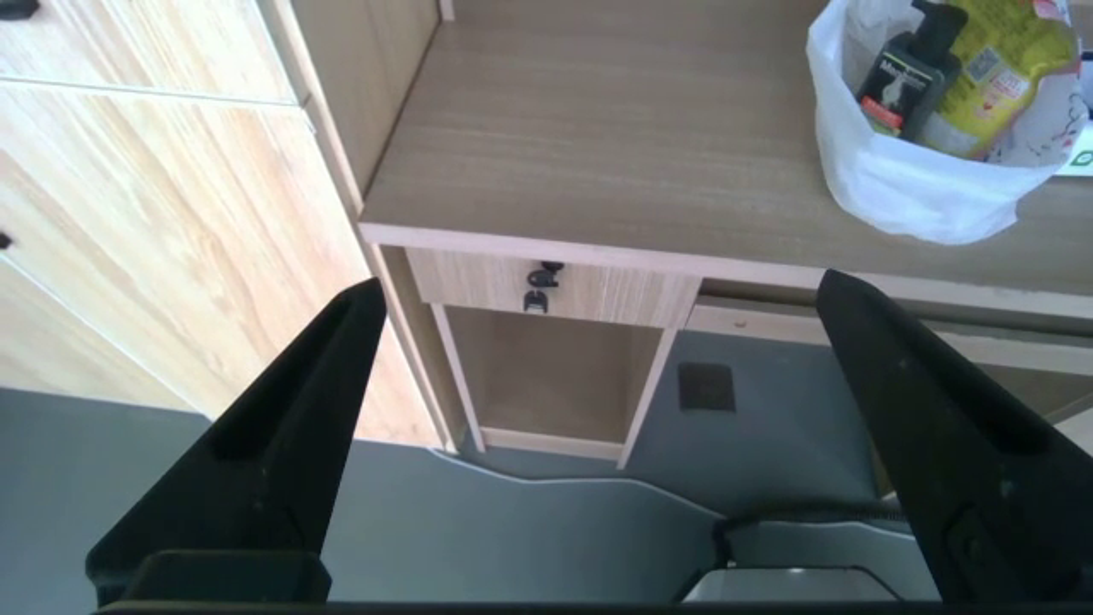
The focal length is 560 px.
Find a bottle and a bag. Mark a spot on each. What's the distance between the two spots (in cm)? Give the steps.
Bottle: pixel (912, 76), depth ≈ 46.5 cm
Bag: pixel (935, 197), depth ≈ 42.3 cm
Difference in the image plane ≈ 11.1 cm
Depth difference = 46.5 - 42.3 = 4.2 cm
Distance = √(difference in the image plane² + depth difference²) = √(11.1² + 4.2²) = 11.9 cm
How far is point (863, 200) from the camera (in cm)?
45.4
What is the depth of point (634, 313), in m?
0.563
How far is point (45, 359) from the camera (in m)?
0.915
